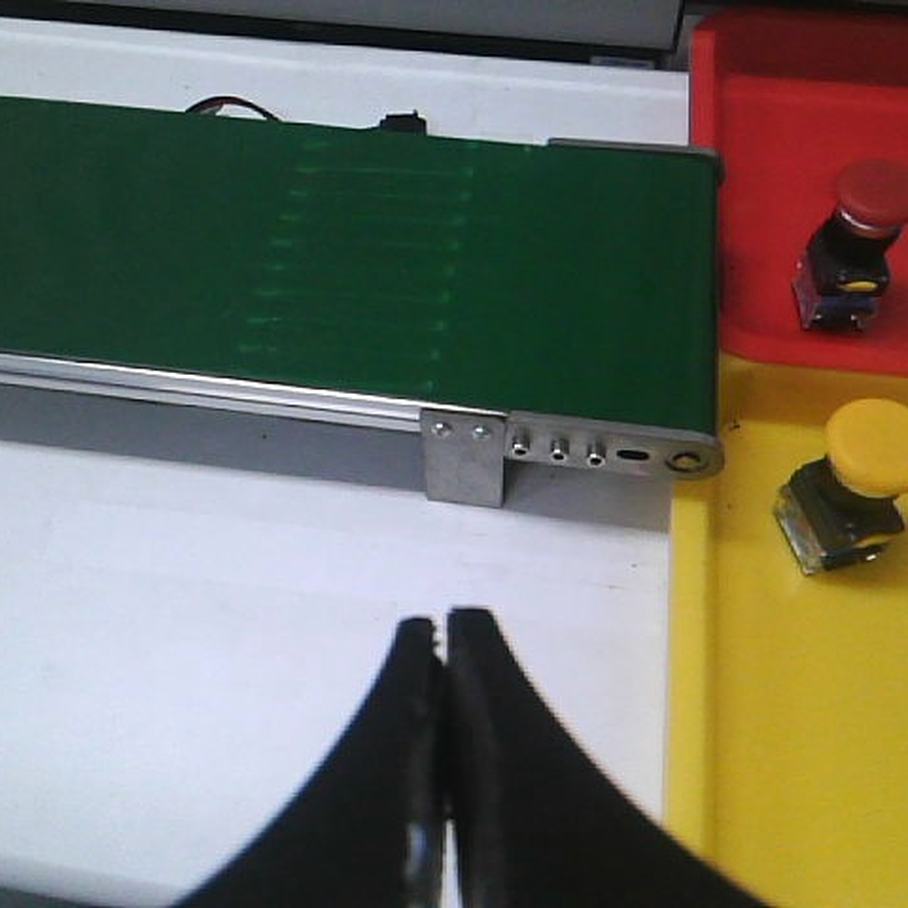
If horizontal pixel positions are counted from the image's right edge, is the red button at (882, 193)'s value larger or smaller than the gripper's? smaller
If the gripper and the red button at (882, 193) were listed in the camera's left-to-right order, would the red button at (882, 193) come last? yes
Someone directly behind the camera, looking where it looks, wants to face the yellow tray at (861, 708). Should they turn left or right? right
